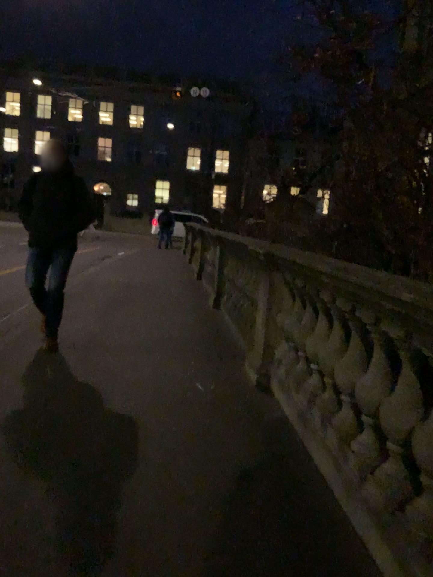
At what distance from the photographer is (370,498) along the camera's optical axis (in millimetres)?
1962

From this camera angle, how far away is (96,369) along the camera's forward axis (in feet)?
12.8

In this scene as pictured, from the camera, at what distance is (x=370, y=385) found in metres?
2.17

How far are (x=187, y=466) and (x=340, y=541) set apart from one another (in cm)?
83

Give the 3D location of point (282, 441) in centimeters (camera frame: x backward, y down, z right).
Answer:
(-281, 93, 38)

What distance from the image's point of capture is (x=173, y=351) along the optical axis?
4520 millimetres

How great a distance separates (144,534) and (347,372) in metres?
1.23

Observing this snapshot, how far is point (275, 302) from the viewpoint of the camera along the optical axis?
387 centimetres

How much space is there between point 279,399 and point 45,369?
1854mm

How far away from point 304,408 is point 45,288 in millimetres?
2608

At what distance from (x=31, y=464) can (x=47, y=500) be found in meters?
0.34

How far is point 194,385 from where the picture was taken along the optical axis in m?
3.65

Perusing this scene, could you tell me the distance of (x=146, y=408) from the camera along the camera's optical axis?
125 inches

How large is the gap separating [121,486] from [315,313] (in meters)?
1.61

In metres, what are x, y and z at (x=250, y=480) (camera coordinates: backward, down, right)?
(-2.37, 0.97, 0.17)

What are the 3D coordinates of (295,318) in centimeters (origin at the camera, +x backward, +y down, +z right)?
(-344, 25, 57)

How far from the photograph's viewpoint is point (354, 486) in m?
2.14

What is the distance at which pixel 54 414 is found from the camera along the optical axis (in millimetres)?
3000
